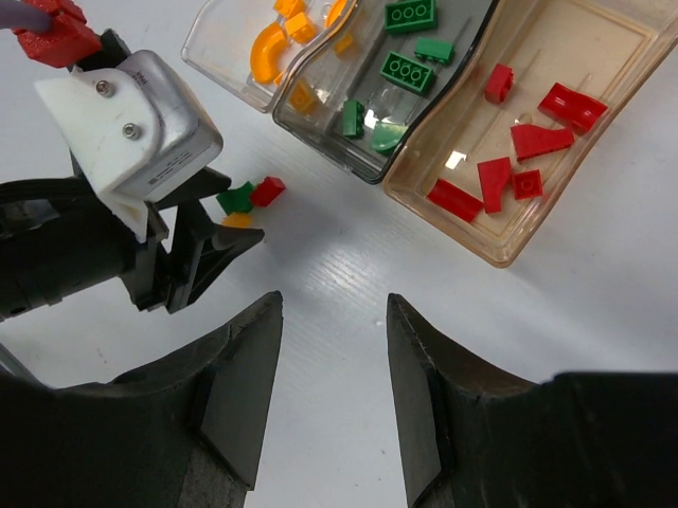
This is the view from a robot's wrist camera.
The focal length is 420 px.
Input: Lateral shift needed to align the end effector with the green lego at (434, 50)? Use centimetres.
Output: right: 6.0
Input: Could you tell me how far to the left or right the small green plastic brick at (406, 73) is from the fingers? Use centimetres.
Output: right: 4.3
Input: At what distance from the camera does the green lego at (434, 50) appear? Use centimetres. Number only.
Output: 26.4
